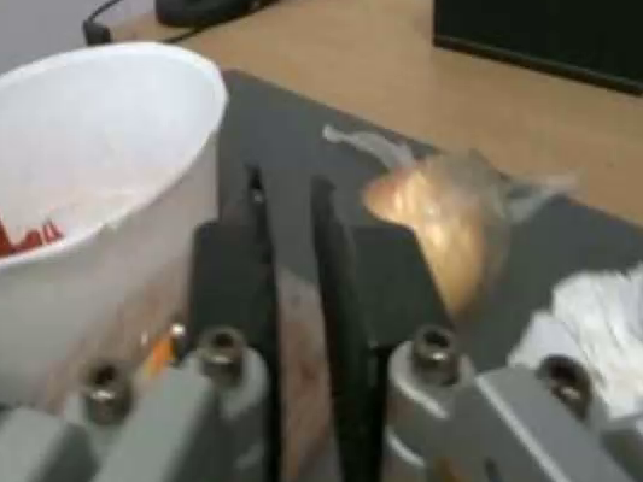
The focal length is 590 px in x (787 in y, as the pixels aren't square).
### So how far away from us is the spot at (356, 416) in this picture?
103 mm

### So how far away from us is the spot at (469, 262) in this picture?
344 mm

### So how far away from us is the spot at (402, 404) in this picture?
93 mm

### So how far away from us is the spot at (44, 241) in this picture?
425 mm

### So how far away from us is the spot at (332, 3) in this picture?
757 mm

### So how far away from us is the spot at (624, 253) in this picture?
382 mm

